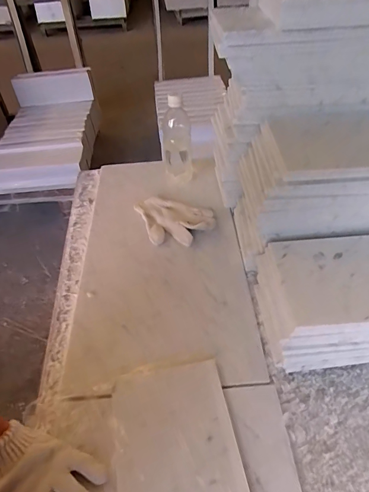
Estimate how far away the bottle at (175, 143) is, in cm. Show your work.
Opposite edges: (173, 94), (178, 181)
Actual size ≈ 19.1 cm
Size in pixels = √((178 - 173)² + (181 - 94)²) = 87 px
Focal length ≈ 360 px
Distance = focal length · actual size / size in pixels = 360 · 19.1 / 87 = 79.0 cm
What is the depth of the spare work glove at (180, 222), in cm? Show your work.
Opposite edges: (134, 209), (213, 212)
Actual size ≈ 16.5 cm
Size in pixels = √((213 - 134)² + (212 - 209)²) = 79 px
Distance = focal length · actual size / size in pixels = 360 · 16.5 / 79 = 75.2 cm
